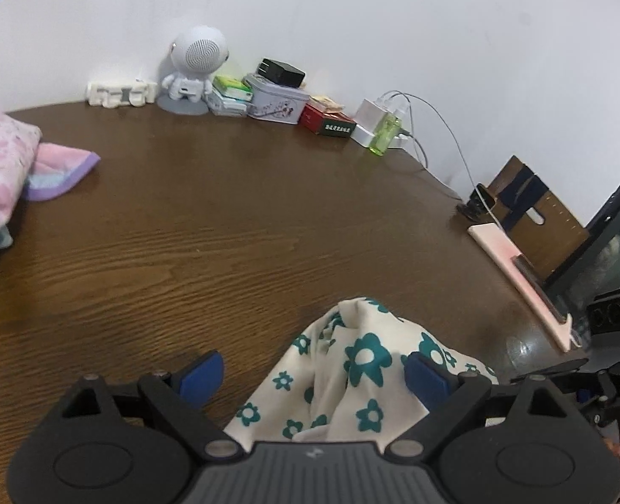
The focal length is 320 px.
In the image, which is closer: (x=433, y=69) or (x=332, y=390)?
(x=332, y=390)

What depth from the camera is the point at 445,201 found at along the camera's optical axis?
0.597 meters

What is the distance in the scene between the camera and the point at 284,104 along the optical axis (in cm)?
48.3

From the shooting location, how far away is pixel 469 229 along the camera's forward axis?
0.521 m

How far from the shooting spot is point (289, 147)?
0.439 metres

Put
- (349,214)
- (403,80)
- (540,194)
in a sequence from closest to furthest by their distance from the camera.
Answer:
(349,214)
(403,80)
(540,194)

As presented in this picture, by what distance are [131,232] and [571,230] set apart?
1.164 metres

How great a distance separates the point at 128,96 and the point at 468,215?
644mm

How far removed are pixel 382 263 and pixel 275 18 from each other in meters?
0.433

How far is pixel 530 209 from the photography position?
2.862 ft

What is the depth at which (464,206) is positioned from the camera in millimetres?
631

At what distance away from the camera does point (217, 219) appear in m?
0.260

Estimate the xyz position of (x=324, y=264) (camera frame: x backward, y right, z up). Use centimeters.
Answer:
(-27.7, 1.3, -1.1)

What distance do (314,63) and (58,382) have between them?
611mm

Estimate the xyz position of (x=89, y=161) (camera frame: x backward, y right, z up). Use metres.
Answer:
(-0.221, -0.194, 0.085)

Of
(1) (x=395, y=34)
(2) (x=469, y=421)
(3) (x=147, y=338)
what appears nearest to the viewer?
(2) (x=469, y=421)

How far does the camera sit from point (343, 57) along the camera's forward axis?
0.546 metres

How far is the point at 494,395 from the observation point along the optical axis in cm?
7.7

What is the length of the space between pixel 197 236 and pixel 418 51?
69.7 cm

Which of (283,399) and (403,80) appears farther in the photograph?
(403,80)

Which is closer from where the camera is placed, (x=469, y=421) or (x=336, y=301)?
(x=469, y=421)

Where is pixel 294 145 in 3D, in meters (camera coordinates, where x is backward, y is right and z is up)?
(-0.456, -0.023, 0.160)

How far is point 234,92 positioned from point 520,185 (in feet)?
3.106
